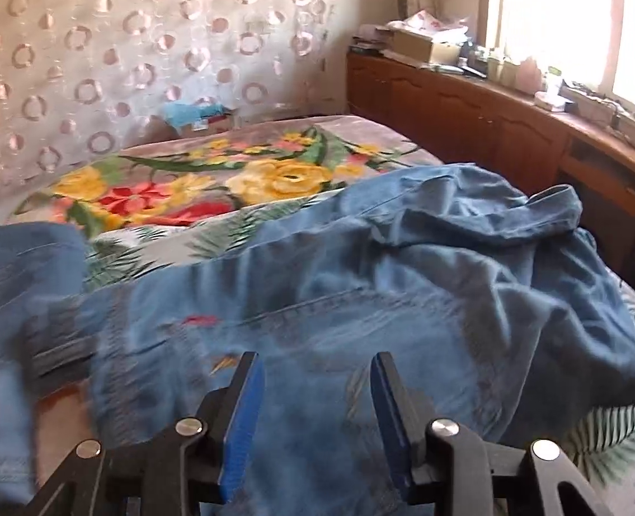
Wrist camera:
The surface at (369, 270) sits 24.4 centimeters from the camera.
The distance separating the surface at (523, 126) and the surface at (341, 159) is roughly 76.9 centimeters.
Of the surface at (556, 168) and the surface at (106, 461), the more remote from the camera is the surface at (556, 168).
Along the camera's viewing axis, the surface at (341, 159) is 106.6 centimeters out.
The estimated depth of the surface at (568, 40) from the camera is 108.1 centimeters.
